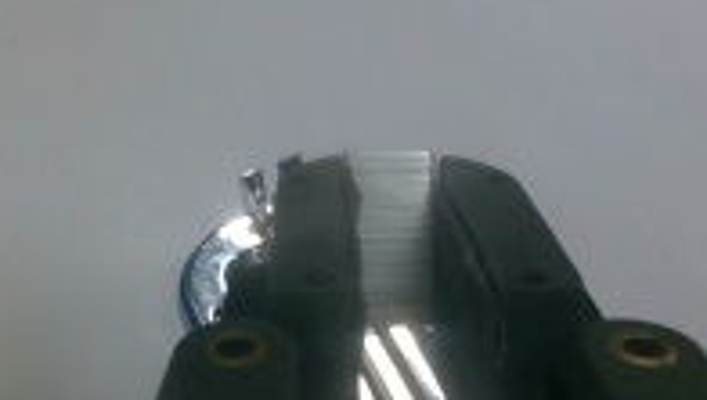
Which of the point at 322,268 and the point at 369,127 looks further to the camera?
the point at 369,127

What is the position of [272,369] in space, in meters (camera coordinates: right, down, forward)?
(-0.007, 0.014, 0.067)

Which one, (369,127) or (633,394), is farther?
(369,127)

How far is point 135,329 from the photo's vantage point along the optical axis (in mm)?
192

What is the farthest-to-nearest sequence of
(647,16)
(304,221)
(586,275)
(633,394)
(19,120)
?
(647,16) → (19,120) → (586,275) → (304,221) → (633,394)

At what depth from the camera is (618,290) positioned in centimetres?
19.9

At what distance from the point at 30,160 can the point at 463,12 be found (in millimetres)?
137

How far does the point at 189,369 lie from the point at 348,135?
15.9 cm

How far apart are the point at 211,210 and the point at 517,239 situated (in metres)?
0.137

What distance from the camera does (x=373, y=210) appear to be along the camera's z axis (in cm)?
10.1

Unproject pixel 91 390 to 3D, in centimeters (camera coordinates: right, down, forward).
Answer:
(-6.2, 4.5, 18.5)

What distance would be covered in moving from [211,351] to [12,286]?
149 mm

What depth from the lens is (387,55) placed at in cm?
23.7

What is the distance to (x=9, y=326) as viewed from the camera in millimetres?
192

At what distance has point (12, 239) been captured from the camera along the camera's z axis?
0.204 metres

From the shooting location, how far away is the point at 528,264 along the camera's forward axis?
0.079m

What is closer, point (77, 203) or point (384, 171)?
point (384, 171)

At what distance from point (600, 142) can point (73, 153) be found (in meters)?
0.148

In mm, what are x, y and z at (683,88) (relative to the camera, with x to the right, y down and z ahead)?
(96, -33, 231)

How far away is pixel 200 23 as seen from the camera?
0.795 feet

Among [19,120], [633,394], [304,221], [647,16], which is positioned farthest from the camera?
[647,16]

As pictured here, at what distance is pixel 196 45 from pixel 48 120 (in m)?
0.049

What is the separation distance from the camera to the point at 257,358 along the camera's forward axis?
6.9cm
